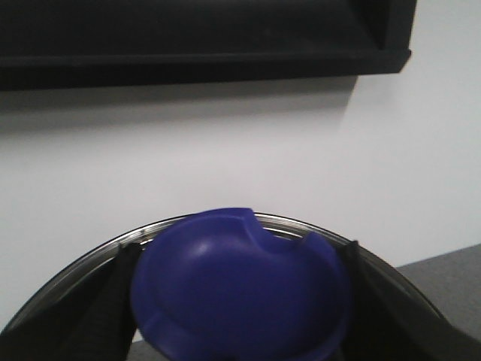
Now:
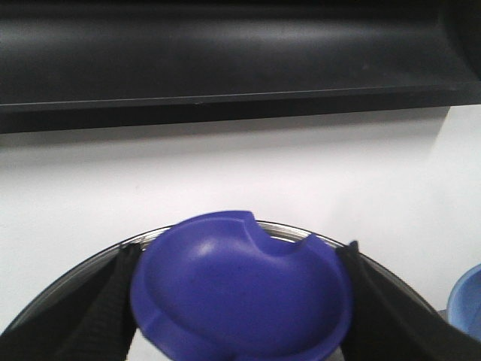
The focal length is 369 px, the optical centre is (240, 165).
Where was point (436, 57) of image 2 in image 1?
[339, 24]
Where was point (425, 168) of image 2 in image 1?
[335, 137]
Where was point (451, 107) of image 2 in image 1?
[359, 77]
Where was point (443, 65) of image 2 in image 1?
[346, 32]
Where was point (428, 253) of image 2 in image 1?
[342, 220]
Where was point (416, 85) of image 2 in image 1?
[318, 52]
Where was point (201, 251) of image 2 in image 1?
moved
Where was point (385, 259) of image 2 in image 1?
hidden
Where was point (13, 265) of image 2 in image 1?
out of view
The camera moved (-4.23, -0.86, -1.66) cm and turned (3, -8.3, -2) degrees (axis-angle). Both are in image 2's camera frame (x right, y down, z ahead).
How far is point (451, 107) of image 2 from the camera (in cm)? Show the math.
Same point in image 1: (359, 77)
Lens distortion: small
With the camera's turn undone = (359, 77) rotated by (-3, 8.3, 2) degrees = (423, 98)
Parallax in x = 423 - 451 = -28 px
Pixels from centre = 423 - 240 = 183 px
Depth = (focal length * move right - pixels from centre * move ahead) / parallax = (369 * (-4.23) - 183 * (-1.66)) / (-28) = (-1560.87 - (-303.78)) / (-28) = -1257.09 / (-28) = 44.9 cm
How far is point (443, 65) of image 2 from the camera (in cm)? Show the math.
Same point in image 1: (346, 32)
Lens distortion: small
With the camera's turn undone = (346, 32) rotated by (-3, 8.3, 2) degrees = (409, 52)
Parallax in x = 409 - 443 = -34 px
Pixels from centre = 409 - 240 = 169 px
Depth = (focal length * move right - pixels from centre * move ahead) / parallax = (369 * (-4.23) - 169 * (-1.66)) / (-34) = (-1560.87 - (-280.54)) / (-34) = -1280.33 / (-34) = 37.7 cm
